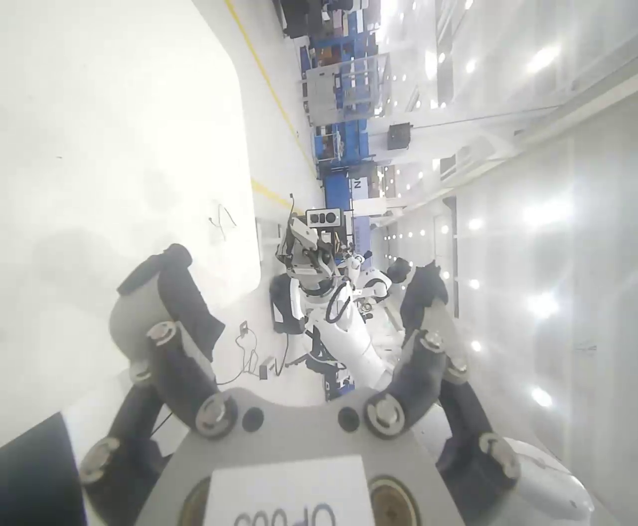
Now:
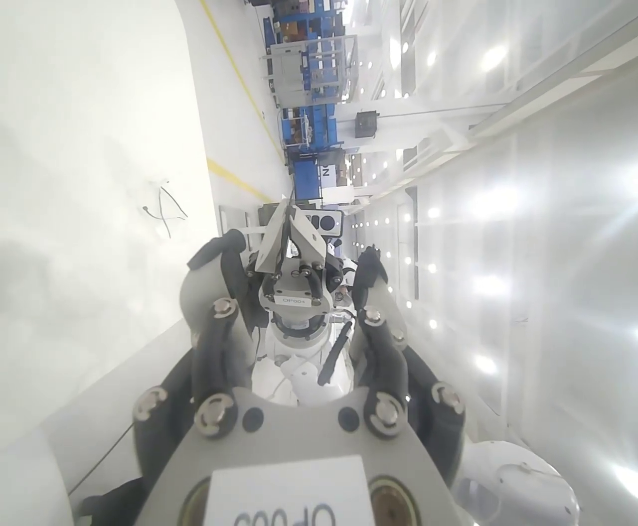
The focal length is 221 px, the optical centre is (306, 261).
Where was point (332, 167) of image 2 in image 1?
[363, 179]
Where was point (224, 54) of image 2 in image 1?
[265, 83]
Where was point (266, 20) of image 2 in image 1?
[302, 48]
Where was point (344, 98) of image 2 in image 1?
[376, 113]
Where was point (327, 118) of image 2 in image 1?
[359, 132]
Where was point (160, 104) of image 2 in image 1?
[220, 141]
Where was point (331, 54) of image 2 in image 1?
[364, 73]
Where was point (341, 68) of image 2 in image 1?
[373, 86]
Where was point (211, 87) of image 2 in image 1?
[253, 114]
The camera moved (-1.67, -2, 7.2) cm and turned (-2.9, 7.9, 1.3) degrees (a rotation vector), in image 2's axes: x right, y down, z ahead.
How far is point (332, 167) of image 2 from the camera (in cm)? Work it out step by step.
Same point in image 1: (363, 179)
Lens distortion: small
Without the rotation = (363, 179) rotated by (2.9, -7.9, -1.3) degrees = (330, 167)
Shift in x = 330 - 332 = -2 px, too small to triangulate
Depth by eye ≈ 610.2 cm
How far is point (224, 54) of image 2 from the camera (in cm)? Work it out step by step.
Same point in image 1: (265, 83)
Lens distortion: small
Without the rotation = (265, 83) rotated by (2.9, -7.9, -1.3) degrees = (225, 58)
Shift in y = 58 - 54 = 4 px, too small to triangulate
Depth by eye ≈ 245.6 cm
